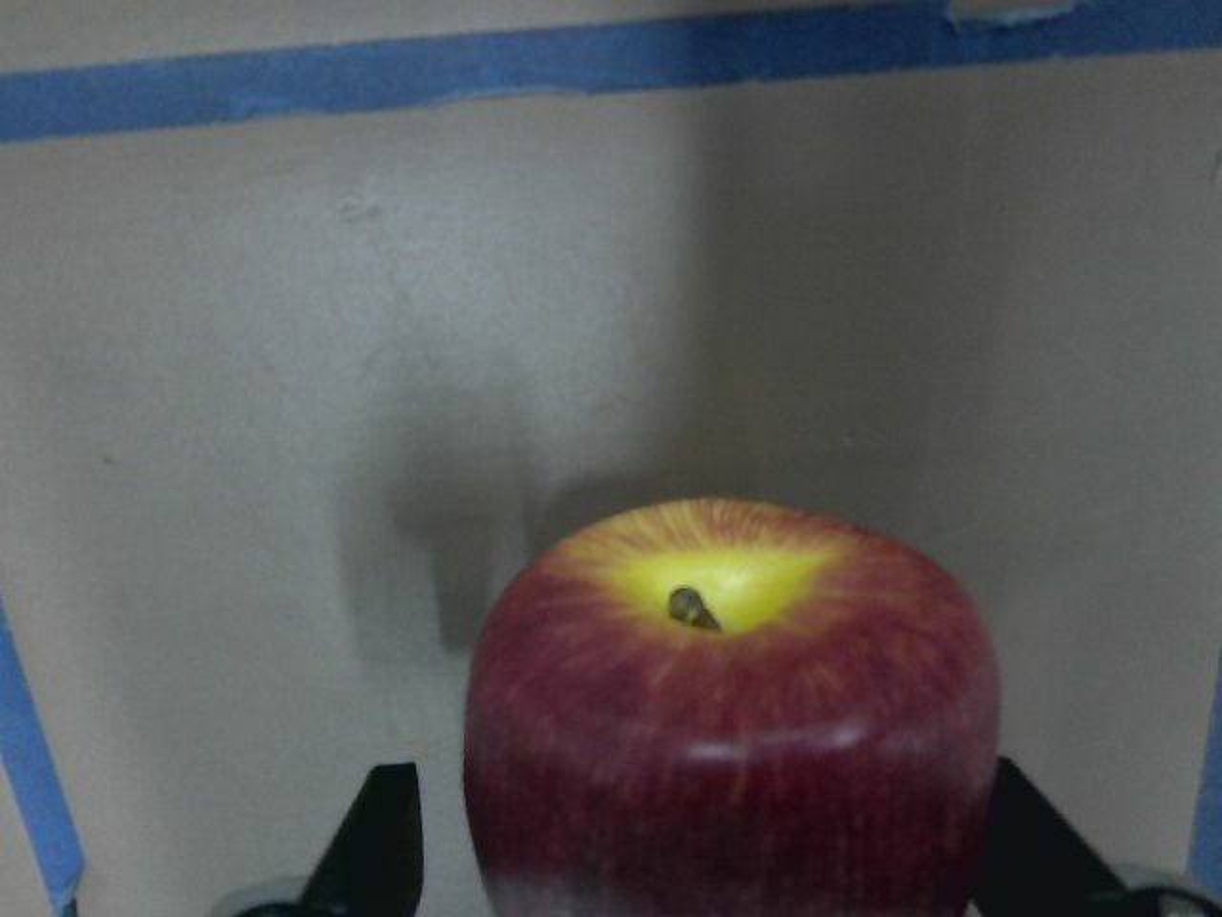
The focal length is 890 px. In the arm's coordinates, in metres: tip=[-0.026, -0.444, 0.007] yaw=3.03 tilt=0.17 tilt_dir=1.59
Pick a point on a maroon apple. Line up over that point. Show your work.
Maroon apple: at (732, 698)
Where the gripper would land: (677, 729)
Gap right in the picture ≈ 0.001 m
Gap up in the picture ≈ 0.043 m
Picture right, in the arm's axes = (cos(yaw), sin(yaw)) = (cos(3.03), sin(3.03)) = (-0.994, 0.111)
Picture up, in the arm's axes = (-sin(yaw), cos(yaw)) = (-0.111, -0.994)
Move = gap right * picture right + gap up * picture up = 0.001 * (-0.994, 0.111) + 0.043 * (-0.111, -0.994) = (-0.006, -0.043) m
Target = tip + move = (-0.026, -0.444) + (-0.006, -0.043) = (-0.032, -0.487) m
Distance to move = sqrt((-0.006)^2 + (-0.043)^2) = 0.043 m
Lined up before the move (within 0.02 m)? 0.043 >= 0.02, so no
